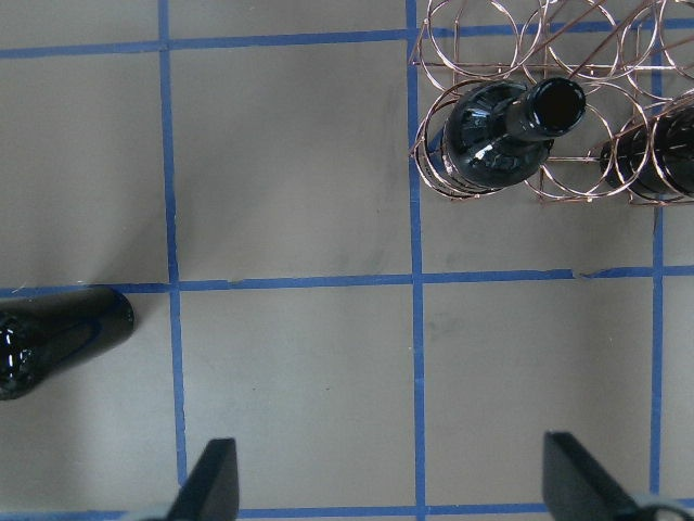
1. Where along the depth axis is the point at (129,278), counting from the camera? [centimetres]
Maybe 50.7 centimetres.
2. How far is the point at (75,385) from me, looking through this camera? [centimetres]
51.5 centimetres from the camera.
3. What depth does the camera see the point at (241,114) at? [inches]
That's 19.4 inches.
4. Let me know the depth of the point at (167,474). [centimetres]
Estimated at 51.7 centimetres.
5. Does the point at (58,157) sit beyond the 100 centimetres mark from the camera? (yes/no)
No.
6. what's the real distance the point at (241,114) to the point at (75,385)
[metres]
Approximately 0.325 metres.
